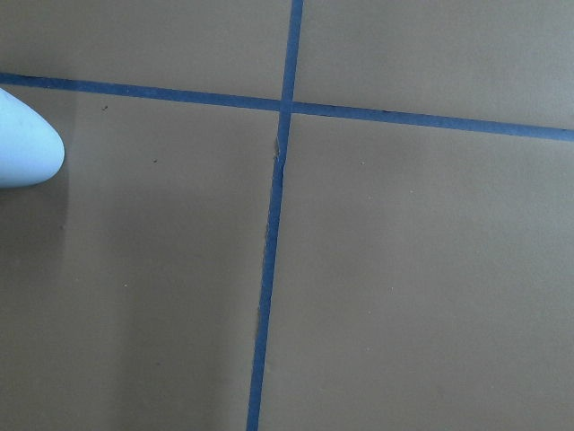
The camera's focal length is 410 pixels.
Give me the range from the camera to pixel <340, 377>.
Estimated at 36.2 centimeters.
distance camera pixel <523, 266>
Close to 36.5 centimeters.
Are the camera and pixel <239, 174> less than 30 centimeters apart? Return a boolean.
False
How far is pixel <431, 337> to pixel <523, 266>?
10.2 centimeters or so.
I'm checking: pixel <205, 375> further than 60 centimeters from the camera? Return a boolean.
False
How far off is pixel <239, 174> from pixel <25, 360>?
roughly 24.7 centimeters
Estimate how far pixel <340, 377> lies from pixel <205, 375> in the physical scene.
That's roughly 11.7 centimeters.
